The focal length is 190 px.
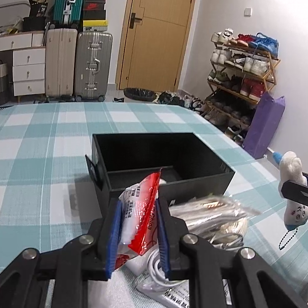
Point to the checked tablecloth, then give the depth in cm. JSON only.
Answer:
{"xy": [17, 165], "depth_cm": 26.3}

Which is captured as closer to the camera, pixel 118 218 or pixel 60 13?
pixel 118 218

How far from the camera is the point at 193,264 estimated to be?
0.067 m

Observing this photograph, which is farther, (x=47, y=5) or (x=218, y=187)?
(x=47, y=5)

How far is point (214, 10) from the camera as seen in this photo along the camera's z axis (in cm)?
176.4

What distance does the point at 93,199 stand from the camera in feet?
0.816

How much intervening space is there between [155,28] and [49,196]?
8.129 ft

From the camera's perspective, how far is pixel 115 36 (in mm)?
1937

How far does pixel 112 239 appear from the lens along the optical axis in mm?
79

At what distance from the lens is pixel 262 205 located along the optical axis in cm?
31.0

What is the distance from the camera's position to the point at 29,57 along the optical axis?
132.2 cm

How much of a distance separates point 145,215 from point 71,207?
0.548 ft

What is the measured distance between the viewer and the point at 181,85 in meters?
2.671

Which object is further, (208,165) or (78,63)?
(78,63)

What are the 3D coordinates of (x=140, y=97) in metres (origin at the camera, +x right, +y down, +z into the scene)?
(-0.087, -0.383, 1.243)

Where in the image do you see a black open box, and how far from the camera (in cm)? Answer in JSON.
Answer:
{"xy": [202, 183], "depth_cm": 22.5}

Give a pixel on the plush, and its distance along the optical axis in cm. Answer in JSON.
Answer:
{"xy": [292, 168], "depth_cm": 15.6}

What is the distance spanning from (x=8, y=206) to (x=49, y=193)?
65 millimetres

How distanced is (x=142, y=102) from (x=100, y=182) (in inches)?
43.63

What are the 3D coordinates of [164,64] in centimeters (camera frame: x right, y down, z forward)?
(15.8, -122.3, 240.1)
